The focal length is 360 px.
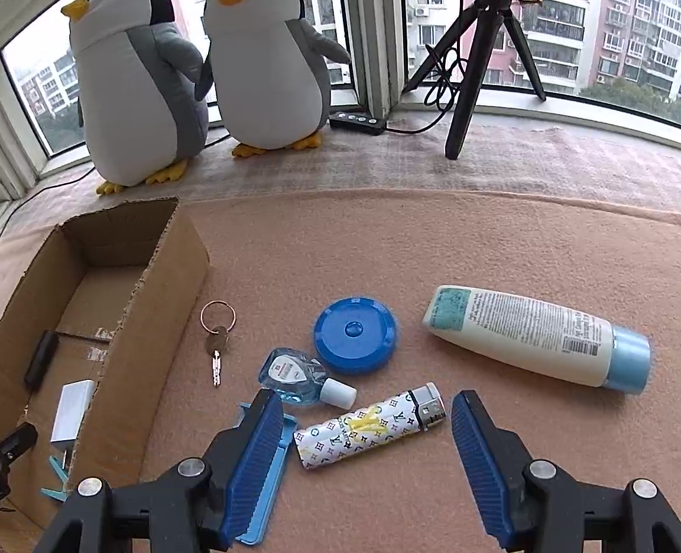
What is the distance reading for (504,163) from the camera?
1.119 ft

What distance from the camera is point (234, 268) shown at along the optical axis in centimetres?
28.8

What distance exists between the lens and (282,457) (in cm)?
18.3

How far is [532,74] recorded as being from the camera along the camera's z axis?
0.36m

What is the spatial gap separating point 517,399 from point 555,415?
0.03m

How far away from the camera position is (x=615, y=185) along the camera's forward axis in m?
0.30

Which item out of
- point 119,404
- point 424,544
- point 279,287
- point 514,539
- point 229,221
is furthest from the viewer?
point 229,221

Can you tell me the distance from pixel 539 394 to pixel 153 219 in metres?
0.30

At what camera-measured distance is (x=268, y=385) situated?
0.661 ft

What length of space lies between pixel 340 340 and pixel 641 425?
8.00 inches

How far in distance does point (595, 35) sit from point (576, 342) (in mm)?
449

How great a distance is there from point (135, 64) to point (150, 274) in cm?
28.9

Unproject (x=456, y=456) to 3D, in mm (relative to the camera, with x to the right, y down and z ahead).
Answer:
(62, 97, 173)

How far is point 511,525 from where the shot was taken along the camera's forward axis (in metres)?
0.06

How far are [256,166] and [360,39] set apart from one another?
0.19 m

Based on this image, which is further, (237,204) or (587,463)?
(237,204)

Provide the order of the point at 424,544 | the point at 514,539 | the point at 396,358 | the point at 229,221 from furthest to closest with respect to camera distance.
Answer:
the point at 229,221 > the point at 396,358 > the point at 424,544 > the point at 514,539

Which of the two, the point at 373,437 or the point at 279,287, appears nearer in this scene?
the point at 373,437

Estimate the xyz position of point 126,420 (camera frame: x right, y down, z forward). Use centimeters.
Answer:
(-12.7, 8.1, 17.5)

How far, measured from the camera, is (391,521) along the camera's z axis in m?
0.16

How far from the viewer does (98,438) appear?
5.84 inches

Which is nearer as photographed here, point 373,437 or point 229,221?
point 373,437

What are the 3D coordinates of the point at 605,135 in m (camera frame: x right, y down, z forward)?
(0.357, -0.204, 0.377)
